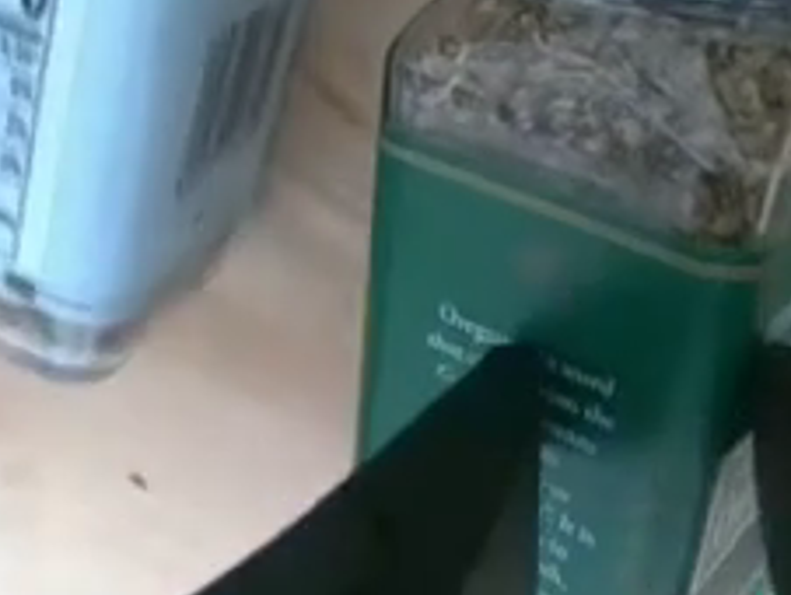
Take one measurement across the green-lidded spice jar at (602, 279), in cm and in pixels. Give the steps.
Real size ≈ 3.8 cm
Opposite edges: (371, 230), (761, 314)
Size in the image = √((761 - 371)² + (314 - 230)²) = 399 px
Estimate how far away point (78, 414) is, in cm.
18.1
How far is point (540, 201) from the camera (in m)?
0.097
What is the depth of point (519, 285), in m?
0.101
